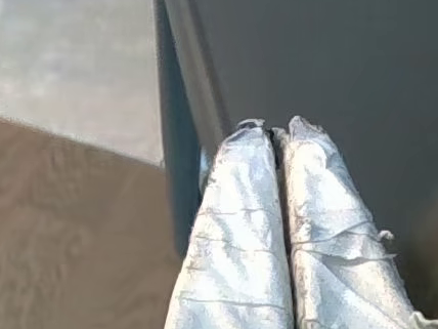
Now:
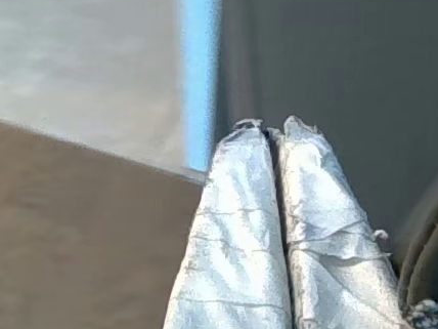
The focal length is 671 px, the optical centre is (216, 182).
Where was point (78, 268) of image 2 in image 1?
[93, 268]
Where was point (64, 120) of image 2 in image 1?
[79, 120]
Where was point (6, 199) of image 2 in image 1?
[21, 199]
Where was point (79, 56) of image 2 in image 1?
[93, 57]
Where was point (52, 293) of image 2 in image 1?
[67, 293]
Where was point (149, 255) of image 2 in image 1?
[164, 255]
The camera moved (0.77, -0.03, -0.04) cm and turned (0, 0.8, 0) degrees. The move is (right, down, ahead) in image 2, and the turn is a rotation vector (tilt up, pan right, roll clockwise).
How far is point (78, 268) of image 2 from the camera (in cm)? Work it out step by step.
In image 1: (93, 268)
Lens distortion: small
Without the rotation = (93, 268) rotated by (0, -0.8, 0) degrees = (83, 268)
Shift in x = 83 - 78 = 5 px, too small to triangulate
Estimated depth ~ 90.6 cm
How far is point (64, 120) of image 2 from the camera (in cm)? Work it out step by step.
In image 1: (79, 120)
Lens distortion: small
Without the rotation = (79, 120) rotated by (0, -0.8, 0) degrees = (69, 120)
Shift in x = 69 - 64 = 5 px, too small to triangulate
Estimated depth ~ 105.0 cm
